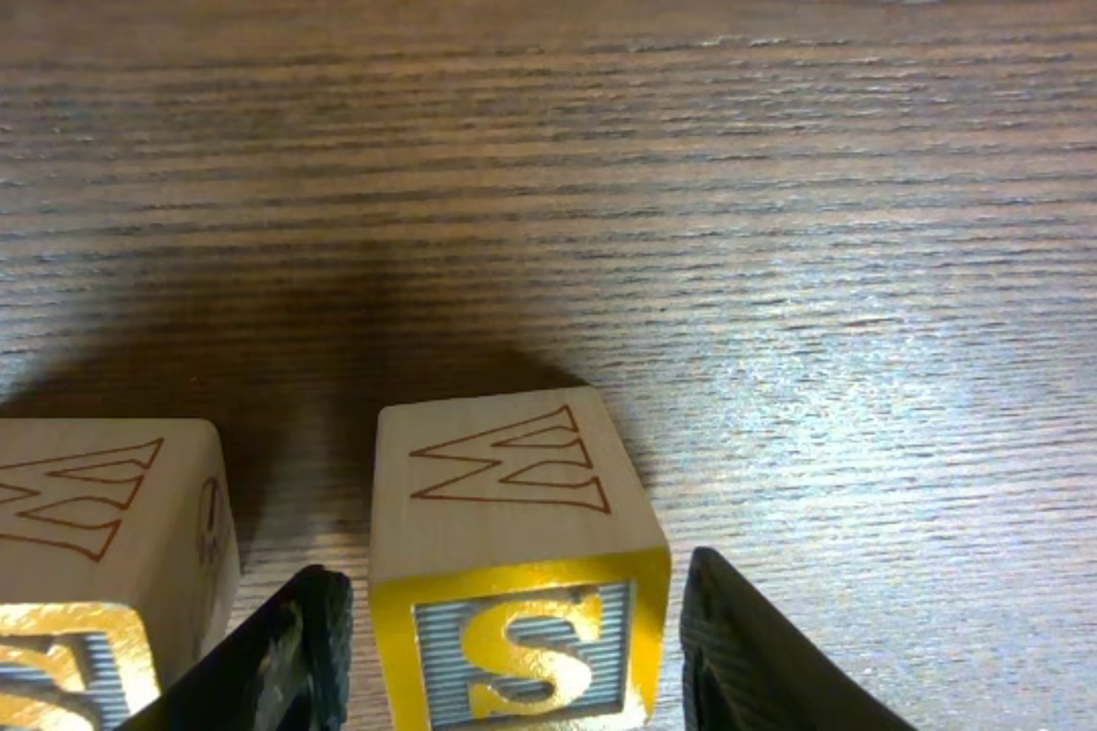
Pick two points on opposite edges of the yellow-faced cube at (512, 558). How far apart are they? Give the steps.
Physical size ≈ 2.9 cm
Edge pixels: (372, 560), (668, 557)
Apparent size = √((668 − 372)² + (560 − 557)²) = 296 px
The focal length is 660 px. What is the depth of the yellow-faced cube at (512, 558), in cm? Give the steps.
Depth = focal length × physical size / apparent size = 660 × 2.9 / 296 = 6.5 cm
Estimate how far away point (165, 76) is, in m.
0.067
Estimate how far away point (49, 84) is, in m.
0.066
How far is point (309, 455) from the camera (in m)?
0.091
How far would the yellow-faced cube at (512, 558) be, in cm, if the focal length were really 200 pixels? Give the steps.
Depth = focal length × physical size / apparent size = 200 × 2.9 / 296 = 2.0 cm
